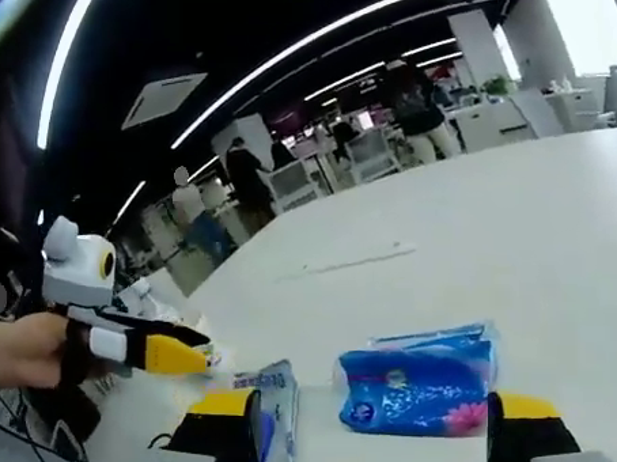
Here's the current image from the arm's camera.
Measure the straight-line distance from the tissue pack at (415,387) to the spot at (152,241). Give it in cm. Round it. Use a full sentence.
Between the tissue pack at (415,387) and the spot at (152,241), the distance is 617 centimeters.

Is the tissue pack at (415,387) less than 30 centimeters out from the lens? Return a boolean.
true

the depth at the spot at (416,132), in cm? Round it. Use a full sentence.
From the viewpoint of this photo, the spot at (416,132) is 245 centimeters away.

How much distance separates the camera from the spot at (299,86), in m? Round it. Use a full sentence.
The camera is separated from the spot at (299,86) by 5.13 meters.

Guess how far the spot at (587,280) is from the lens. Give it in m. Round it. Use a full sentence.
Measured from the camera, the spot at (587,280) is 0.19 meters away.

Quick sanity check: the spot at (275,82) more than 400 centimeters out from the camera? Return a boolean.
true

